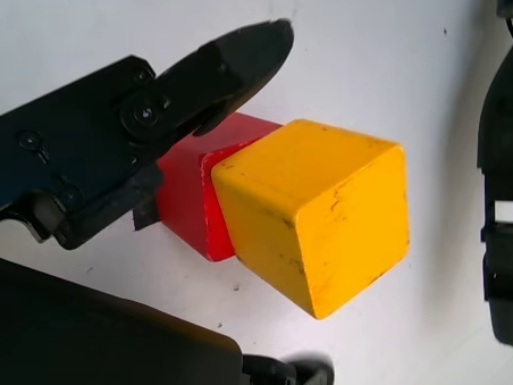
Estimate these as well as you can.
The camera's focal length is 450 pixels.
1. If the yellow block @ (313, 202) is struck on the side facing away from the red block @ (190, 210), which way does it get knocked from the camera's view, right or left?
Left
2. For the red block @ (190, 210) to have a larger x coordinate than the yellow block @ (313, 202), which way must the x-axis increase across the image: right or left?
Left
